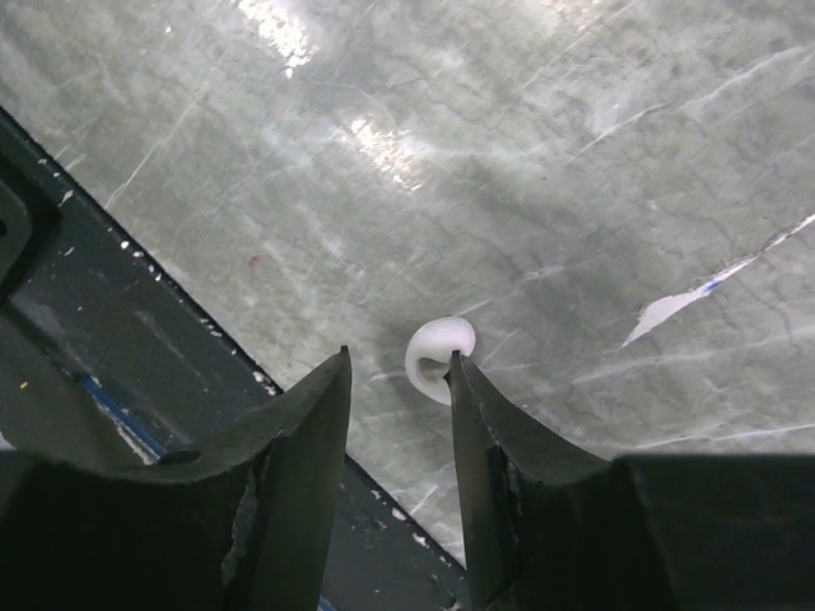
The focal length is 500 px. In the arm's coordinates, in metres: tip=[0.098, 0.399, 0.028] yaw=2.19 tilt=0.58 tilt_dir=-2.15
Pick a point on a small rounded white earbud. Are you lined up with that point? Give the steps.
Small rounded white earbud: at (446, 336)
Spot straight below the gripper: (410, 345)
Error right in the picture ~ 0.012 m
Error up in the picture ~ 0.005 m
Picture right, in the arm's axes = (cos(yaw), sin(yaw)) = (cos(2.19), sin(2.19)) = (-0.580, 0.814)
Picture up, in the arm's axes = (-sin(yaw), cos(yaw)) = (-0.814, -0.580)
Move = error right * picture right + error up * picture up = 0.012 * (-0.580, 0.814) + 0.005 * (-0.814, -0.580) = (-0.011, 0.007) m
New position = tip + move = (0.098, 0.399) + (-0.011, 0.007) = (0.087, 0.406) m
Distance to move = sqrt((-0.011)**2 + 0.007**2) = 0.013 m
Lined up (within 0.02 m)? 0.013 < 0.02, so yes
